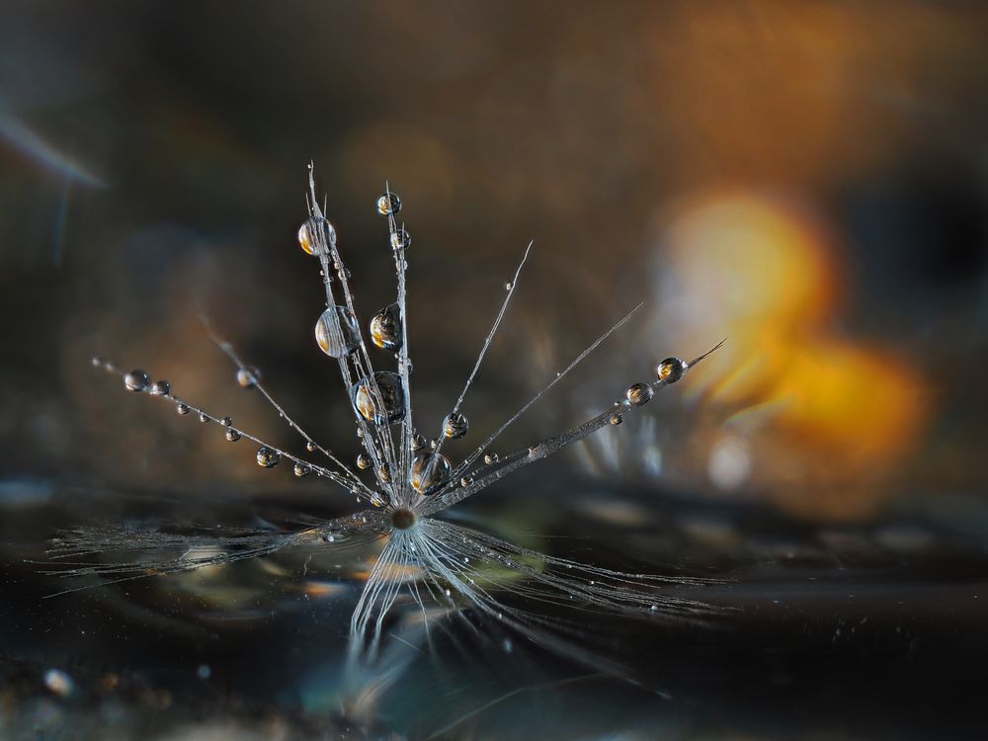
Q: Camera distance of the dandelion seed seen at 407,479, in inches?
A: 1.1 inches
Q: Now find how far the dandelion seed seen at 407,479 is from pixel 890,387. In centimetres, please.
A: 1.5 centimetres
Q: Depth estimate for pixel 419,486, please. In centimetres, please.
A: 2.8 centimetres
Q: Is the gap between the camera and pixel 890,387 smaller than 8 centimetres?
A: yep
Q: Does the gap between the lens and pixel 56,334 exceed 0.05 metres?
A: nope
